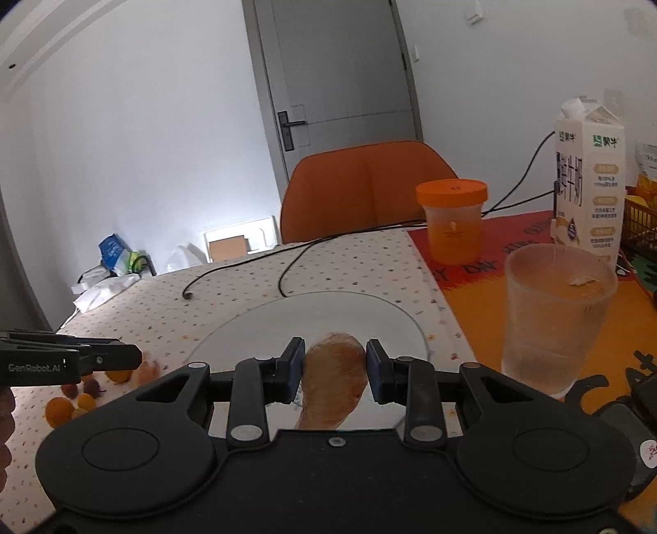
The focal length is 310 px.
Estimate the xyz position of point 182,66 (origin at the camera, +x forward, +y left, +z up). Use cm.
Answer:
(134.5, 91.4, 121.4)

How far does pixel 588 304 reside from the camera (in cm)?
12.9

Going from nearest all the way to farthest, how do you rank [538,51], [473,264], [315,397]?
[315,397]
[473,264]
[538,51]

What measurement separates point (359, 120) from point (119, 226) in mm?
1712

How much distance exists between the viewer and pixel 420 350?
8.45 inches

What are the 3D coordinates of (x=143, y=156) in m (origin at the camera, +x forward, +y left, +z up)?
(1.545, 1.214, 0.721)

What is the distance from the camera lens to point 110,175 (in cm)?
155.4

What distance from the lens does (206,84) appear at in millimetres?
1416

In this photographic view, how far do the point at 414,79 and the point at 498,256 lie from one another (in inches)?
59.42

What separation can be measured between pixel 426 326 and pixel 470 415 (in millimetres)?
223

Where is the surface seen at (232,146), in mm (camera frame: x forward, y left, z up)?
(1588, 604, 720)

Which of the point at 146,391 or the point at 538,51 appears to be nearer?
the point at 146,391

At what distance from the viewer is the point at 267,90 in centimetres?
146.3

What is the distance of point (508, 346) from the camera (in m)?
0.200

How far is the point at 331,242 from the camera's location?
56.7 centimetres

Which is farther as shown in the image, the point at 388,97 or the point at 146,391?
the point at 388,97

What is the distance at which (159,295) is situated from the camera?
0.499m

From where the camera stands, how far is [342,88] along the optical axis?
149.2 centimetres

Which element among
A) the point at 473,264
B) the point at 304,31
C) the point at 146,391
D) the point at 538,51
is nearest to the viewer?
the point at 146,391

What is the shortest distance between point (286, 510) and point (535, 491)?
0.042 m

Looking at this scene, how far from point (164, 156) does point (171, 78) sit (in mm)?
498

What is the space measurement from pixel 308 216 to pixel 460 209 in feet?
1.443
